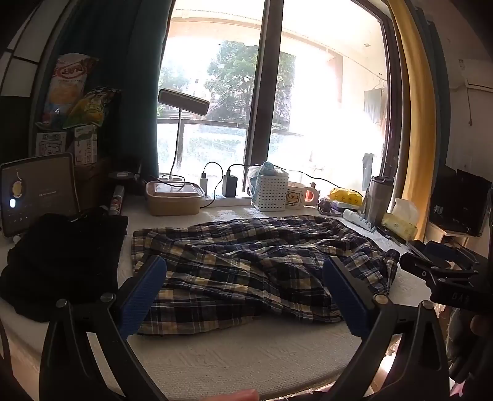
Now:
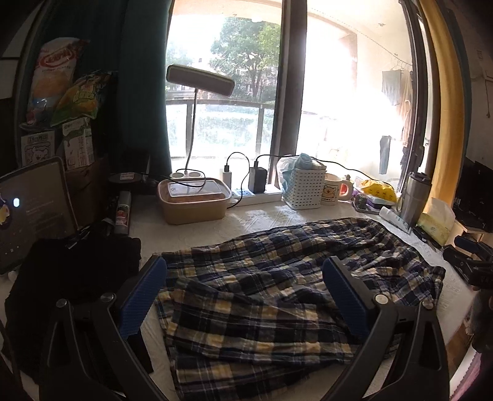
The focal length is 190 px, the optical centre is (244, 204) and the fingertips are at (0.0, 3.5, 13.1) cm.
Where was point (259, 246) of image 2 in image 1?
[220, 230]
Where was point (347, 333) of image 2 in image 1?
[281, 291]
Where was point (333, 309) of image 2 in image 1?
[265, 267]
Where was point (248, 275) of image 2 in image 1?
[206, 246]
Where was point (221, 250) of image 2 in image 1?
[189, 231]
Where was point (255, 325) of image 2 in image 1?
[197, 266]
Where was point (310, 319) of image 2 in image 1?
[242, 268]
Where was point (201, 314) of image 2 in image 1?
[161, 254]
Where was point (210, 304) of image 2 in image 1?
[168, 248]
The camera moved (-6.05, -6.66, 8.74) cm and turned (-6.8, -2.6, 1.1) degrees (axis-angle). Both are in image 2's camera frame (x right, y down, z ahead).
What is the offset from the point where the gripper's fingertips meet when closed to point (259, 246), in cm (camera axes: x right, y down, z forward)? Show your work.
Match in image 1: (220, 230)
Lens distortion: small
Corrected for the turn = (220, 230) rotated by (6.8, 2.6, -1.1) degrees = (229, 208)
Parallax in y = 208 - 246 = -38 px
Pixels from centre = 208 - 204 = 4 px
Depth = (focal length * move down - pixels from centre * move ahead) / parallax = (190 * (-6.66) - 4 * 8.74) / (-38) = (-1265.4 - 34.96) / (-38) = -1300.36 / (-38) = 34.2 cm
Right of the camera: about 2.8 cm
Down from the camera: about 7.8 cm
From the fingertips = (right, down, depth) - fingertips = (2.8, 7.8, 34.2) - (0.0, 3.5, 13.1) = (2.8, 4.3, 21.1) cm
If I closed now, would that point be between the fingertips? no
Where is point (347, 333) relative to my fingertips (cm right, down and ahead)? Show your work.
Match in image 1: (281, 291)
Lens distortion: too large to triangulate
Estimated depth: about 16.1 cm
Right of the camera: about 12.2 cm
Down from the camera: about 15.4 cm
From the fingertips = (right, down, depth) - fingertips = (12.2, 15.4, 16.1) - (0.0, 3.5, 13.1) = (12.2, 11.9, 3.0) cm
If I closed now, would that point be between the fingertips? no
